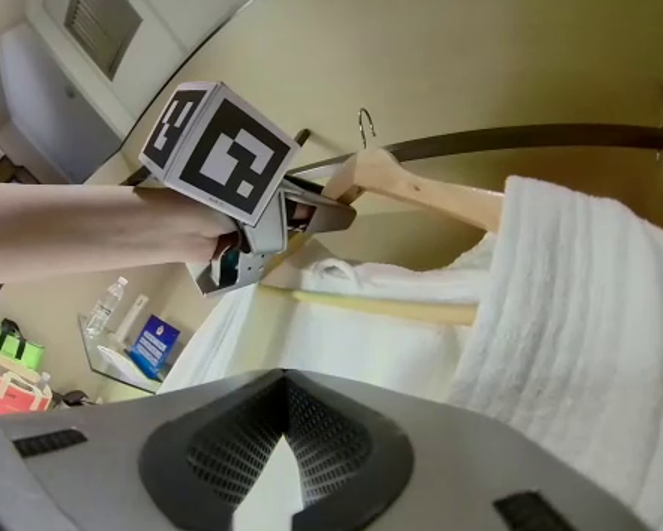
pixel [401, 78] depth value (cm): 33.7
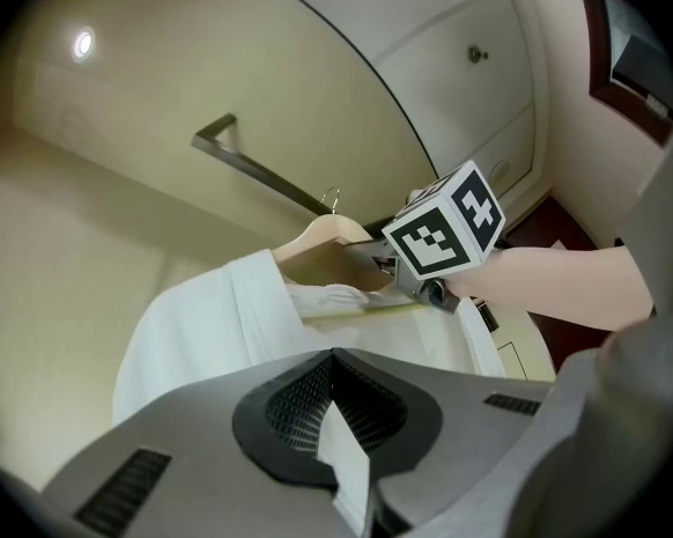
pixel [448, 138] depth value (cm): 55.0
